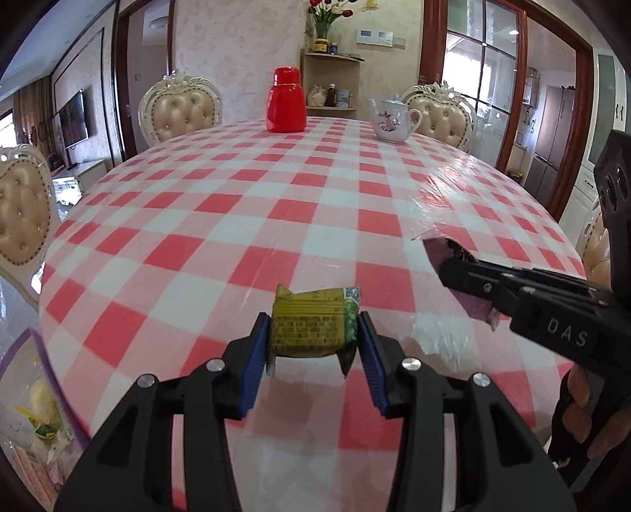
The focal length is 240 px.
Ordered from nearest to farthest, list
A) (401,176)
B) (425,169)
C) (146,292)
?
(146,292), (401,176), (425,169)

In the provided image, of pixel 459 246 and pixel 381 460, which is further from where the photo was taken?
pixel 459 246

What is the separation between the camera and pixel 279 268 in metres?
0.228

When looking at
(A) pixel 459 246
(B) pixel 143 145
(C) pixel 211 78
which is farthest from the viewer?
(B) pixel 143 145

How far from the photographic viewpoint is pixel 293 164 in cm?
46.3

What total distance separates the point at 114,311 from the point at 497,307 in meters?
0.293

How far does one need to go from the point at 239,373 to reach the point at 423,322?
0.161 metres

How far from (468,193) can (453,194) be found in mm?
59

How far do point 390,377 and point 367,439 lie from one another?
8.0cm

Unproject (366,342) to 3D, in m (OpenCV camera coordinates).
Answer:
(0.022, 0.035, 0.096)

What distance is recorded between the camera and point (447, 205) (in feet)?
1.212

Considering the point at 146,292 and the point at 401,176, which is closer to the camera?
the point at 146,292

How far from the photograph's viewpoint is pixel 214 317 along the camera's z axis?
17.9 centimetres

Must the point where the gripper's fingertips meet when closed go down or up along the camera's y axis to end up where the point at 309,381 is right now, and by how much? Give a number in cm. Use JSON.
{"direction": "down", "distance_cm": 4.5}

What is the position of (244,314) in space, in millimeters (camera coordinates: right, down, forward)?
(-55, 44, 185)

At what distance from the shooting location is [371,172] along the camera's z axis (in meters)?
0.456

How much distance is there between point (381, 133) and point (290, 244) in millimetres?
640

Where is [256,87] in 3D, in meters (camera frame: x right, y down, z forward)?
(-0.362, -1.079, 1.218)

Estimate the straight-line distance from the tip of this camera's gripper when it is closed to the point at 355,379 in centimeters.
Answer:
5.6

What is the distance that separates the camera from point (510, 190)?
1.705 feet

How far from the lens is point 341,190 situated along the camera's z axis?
1.236 feet

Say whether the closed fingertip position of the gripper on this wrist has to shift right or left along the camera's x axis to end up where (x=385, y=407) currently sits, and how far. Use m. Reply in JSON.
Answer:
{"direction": "right", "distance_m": 0.023}

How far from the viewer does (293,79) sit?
25.01 inches

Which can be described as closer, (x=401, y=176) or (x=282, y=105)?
(x=401, y=176)

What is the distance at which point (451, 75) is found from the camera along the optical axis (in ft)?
3.910

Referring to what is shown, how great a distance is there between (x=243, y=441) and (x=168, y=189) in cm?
41.4

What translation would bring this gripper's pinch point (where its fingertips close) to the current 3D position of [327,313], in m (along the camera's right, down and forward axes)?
(0.006, -0.010, -0.021)
